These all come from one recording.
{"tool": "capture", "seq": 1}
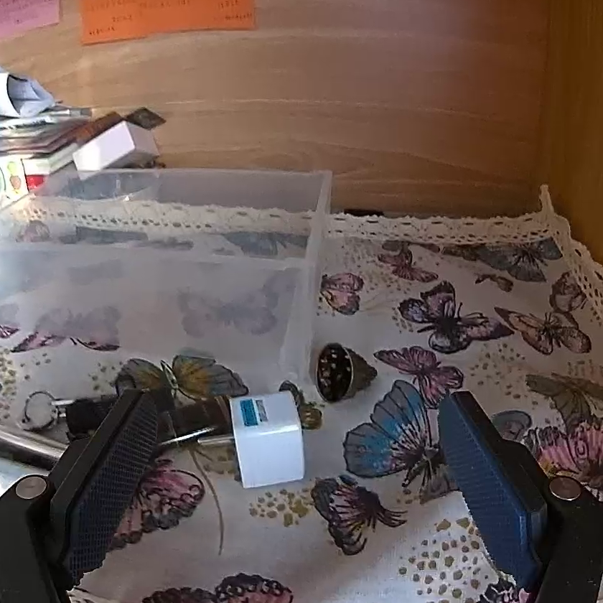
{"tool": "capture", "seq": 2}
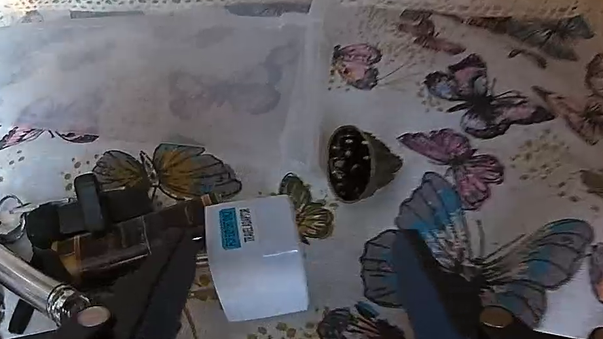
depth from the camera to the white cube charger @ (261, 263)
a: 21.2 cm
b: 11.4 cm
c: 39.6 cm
b: 11.4 cm
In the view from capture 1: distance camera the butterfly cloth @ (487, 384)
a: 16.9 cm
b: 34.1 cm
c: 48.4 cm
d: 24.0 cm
d: 24.0 cm
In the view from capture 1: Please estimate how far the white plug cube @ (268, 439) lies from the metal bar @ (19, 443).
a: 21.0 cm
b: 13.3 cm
b: 13.3 cm
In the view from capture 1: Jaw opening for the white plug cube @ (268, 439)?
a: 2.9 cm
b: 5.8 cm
a: 2.9 cm
